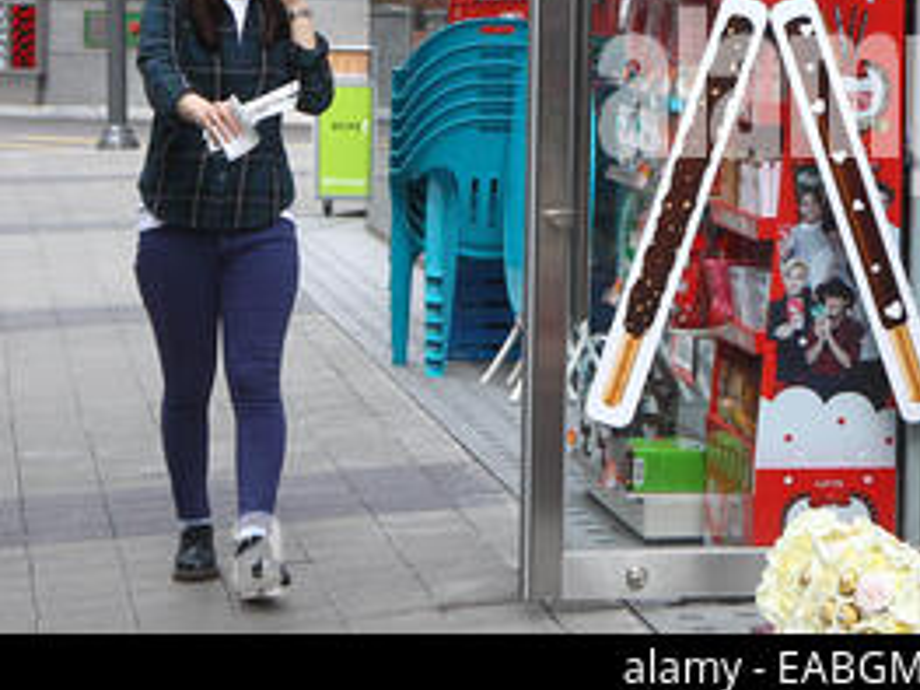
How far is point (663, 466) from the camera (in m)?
6.477
